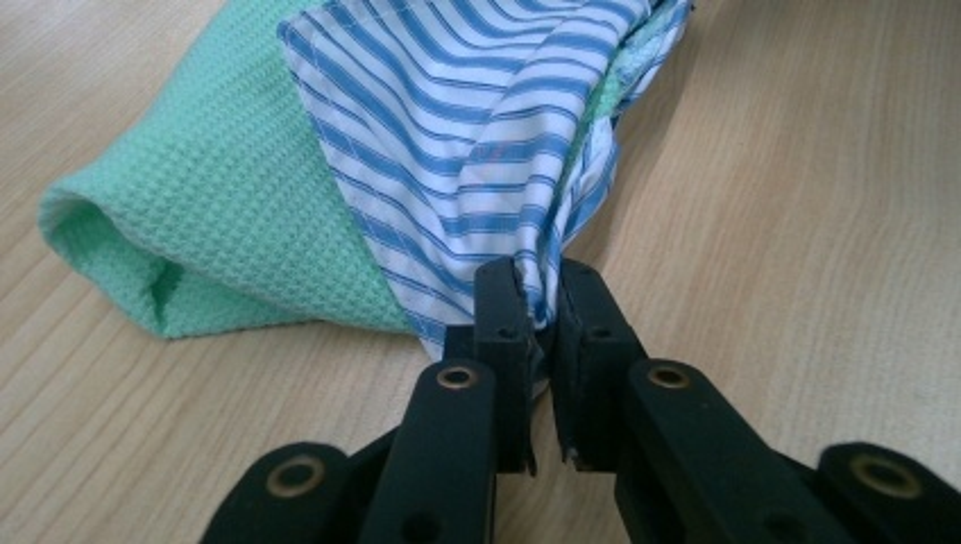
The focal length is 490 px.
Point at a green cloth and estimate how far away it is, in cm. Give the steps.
Position in the image: (214, 214)
Endpoints: (49, 242), (323, 164)
Apparent size = √((323 − 49)² + (242 − 164)²) = 285 px
True size ≈ 5.4 cm
Distance from the camera = focal length × true size / apparent size = 490 × 5.4 / 285 = 9.3 cm
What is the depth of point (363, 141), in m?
0.102
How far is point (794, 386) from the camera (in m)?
0.109
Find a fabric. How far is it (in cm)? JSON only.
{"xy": [542, 298], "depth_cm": 9.5}
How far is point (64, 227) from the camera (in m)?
0.094
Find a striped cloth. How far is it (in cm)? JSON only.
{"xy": [477, 146], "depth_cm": 11.7}
